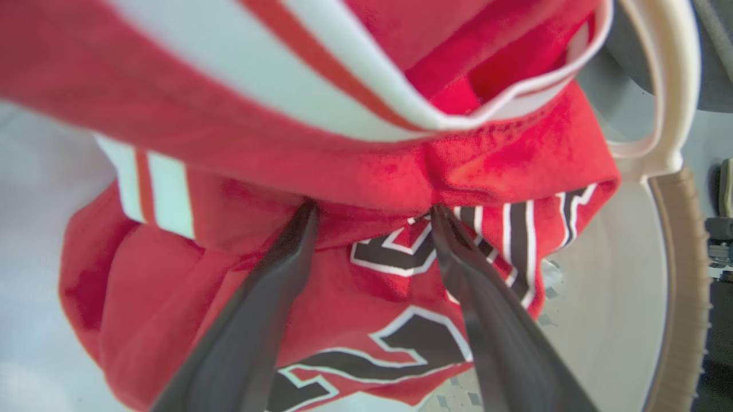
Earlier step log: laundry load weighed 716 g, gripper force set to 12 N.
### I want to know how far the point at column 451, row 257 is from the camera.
81 millimetres

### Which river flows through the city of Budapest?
The Danube

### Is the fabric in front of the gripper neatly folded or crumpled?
It is crumpled and bunched up.

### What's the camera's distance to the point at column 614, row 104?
317 millimetres

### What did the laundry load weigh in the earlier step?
The laundry load weighed 716 g.

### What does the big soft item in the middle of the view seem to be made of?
Fabric

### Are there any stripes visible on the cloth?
Yes, the cloth has stripes on it.

